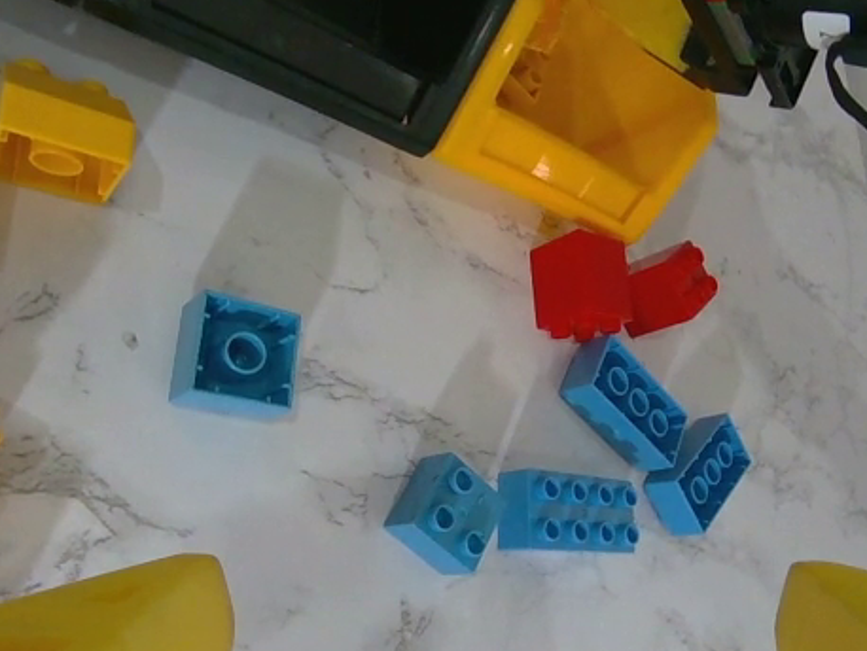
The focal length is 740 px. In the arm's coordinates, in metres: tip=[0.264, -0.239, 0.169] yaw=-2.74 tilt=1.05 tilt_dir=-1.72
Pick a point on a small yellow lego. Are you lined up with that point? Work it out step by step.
Small yellow lego: pixel (65, 133)
Spot straight below the gripper: (127, 597)
Offset right in the image ~ -0.043 m
Offset up in the image ~ 0.116 m
Image right, in the arm's axes = (cos(yaw), sin(yaw)) = (cos(-2.74), sin(-2.74)) = (-0.920, -0.391)
Image up, in the arm's axes = (-sin(yaw), cos(yaw)) = (0.391, -0.920)
Move = offset right * image right + offset up * image up = -0.043 * (-0.920, -0.391) + 0.116 * (0.391, -0.920) = (0.085, -0.090) m
New position = tip + move = (0.264, -0.239) + (0.085, -0.090) = (0.349, -0.329) m
Length of the move = sqrt(0.085**2 + (-0.090)**2) = 0.124 m
Lined up (within 0.02 m)? 0.124 >= 0.02, so no
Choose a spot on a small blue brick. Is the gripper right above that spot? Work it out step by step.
Small blue brick: pixel (686, 492)
Spot straight below the gripper: (127, 597)
Offset right in the image ~ 0.233 m
Offset up in the image ~ 0.051 m
Image right, in the arm's axes = (cos(yaw), sin(yaw)) = (cos(-2.74), sin(-2.74)) = (-0.920, -0.391)
Image up, in the arm's axes = (-sin(yaw), cos(yaw)) = (0.391, -0.920)
Move = offset right * image right + offset up * image up = 0.233 * (-0.920, -0.391) + 0.051 * (0.391, -0.920) = (-0.194, -0.138) m
New position = tip + move = (0.264, -0.239) + (-0.194, -0.138) = (0.070, -0.377) m
Length of the move = sqrt((-0.194)**2 + (-0.138)**2) = 0.238 m
Lined up (within 0.02 m)? 0.238 >= 0.02, so no
